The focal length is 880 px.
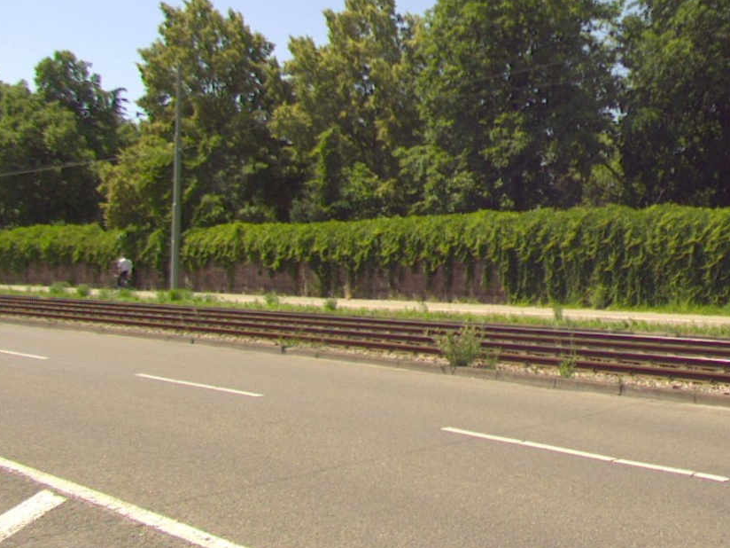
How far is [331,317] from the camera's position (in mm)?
26082

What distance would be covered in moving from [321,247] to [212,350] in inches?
733

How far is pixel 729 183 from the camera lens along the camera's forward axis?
1215 inches

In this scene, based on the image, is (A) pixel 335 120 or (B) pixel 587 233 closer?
(B) pixel 587 233

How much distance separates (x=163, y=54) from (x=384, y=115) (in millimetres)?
13376

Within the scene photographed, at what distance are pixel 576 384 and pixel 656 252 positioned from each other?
46.1 feet

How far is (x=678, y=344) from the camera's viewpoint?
1629cm

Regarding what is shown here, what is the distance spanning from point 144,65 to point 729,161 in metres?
32.3

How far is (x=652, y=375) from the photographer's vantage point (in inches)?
458

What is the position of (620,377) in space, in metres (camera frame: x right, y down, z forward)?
(3.48, 1.39, 11.74)

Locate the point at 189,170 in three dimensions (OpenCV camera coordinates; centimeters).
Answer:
(-834, -494, 4552)

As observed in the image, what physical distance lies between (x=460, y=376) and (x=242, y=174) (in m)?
34.7

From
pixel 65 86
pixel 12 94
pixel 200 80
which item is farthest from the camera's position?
pixel 12 94

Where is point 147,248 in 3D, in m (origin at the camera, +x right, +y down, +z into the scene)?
(-10.38, -1.23, 46.31)

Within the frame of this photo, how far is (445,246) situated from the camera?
98.5ft

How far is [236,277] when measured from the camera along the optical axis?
134ft

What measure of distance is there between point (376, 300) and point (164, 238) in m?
16.2

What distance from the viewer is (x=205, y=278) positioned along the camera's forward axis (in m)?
42.9

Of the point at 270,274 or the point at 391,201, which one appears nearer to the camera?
the point at 270,274

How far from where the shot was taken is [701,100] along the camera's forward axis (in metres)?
30.8

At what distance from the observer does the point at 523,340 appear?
57.0 ft

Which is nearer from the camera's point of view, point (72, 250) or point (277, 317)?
point (277, 317)

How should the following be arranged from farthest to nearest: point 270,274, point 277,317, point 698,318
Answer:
1. point 270,274
2. point 277,317
3. point 698,318
